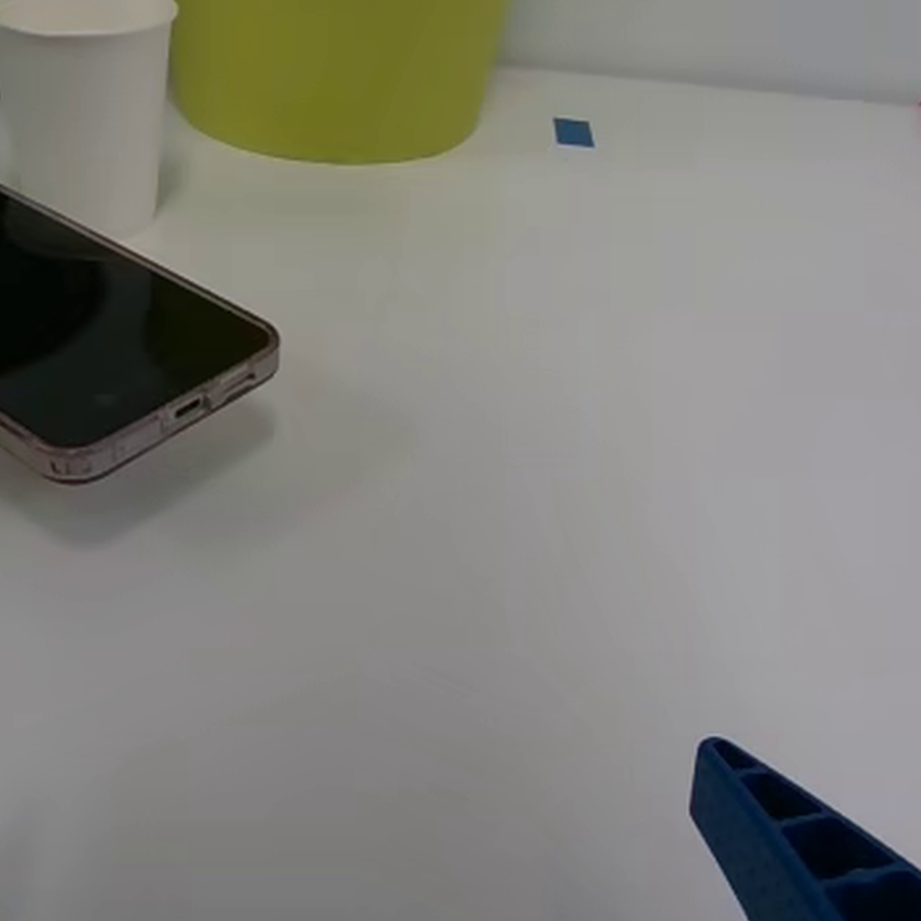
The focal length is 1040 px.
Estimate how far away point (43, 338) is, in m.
0.278
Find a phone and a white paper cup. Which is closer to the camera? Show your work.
Phone: at (72, 353), depth ≈ 27.2 cm
White paper cup: at (80, 85), depth ≈ 35.7 cm
Comparison: 27.2 < 35.7
Closer to the camera: phone
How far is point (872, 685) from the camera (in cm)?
25.2
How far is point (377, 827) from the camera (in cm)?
21.2
